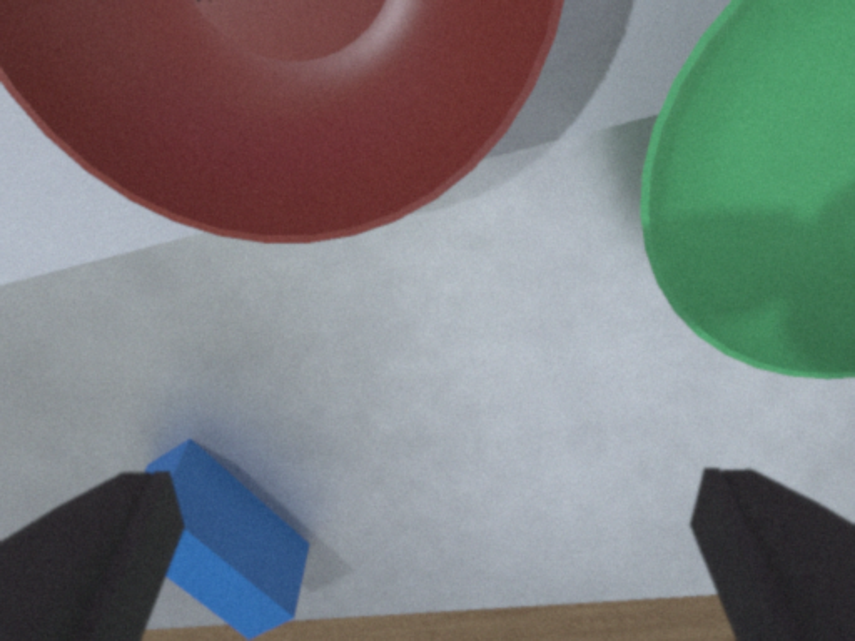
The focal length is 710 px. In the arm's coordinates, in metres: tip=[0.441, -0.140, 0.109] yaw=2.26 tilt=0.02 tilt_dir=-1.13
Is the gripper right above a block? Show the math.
Block: at (232, 545)
Spot straight below the gripper: (441, 136)
Gap right in the image ≈ -0.104 m
Gap up in the image ≈ -0.205 m
Image right, in the arm's axes = (cos(yaw), sin(yaw)) = (cos(2.26), sin(2.26)) = (-0.636, 0.772)
Image up, in the arm's axes = (-sin(yaw), cos(yaw)) = (-0.772, -0.636)
Move = gap right × image right + gap up × image up = -0.104 × (-0.636, 0.772) + (-0.205) × (-0.772, -0.636) = (0.224, 0.050) m
Goal = tip + move = (0.441, -0.140) + (0.224, 0.050) = (0.665, -0.090) m
Length of the move = √(0.224² + 0.050²) = 0.230 m
Lined up (within 0.02 m)? 0.230 ≥ 0.02, so no
